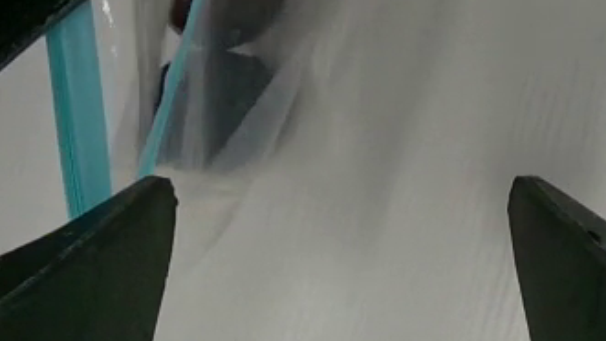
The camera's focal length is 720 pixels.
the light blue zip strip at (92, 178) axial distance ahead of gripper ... 0.123 m.
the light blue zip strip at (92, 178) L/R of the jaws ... Left.
